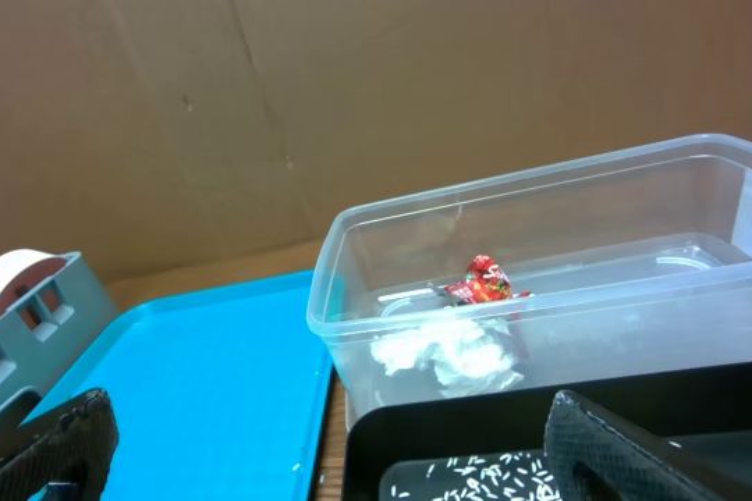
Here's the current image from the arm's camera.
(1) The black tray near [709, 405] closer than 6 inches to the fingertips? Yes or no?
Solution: No.
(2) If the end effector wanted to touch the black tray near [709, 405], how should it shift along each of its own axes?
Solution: Right: 8.2 inches, then down: 4.3 inches, then forward: 4.6 inches.
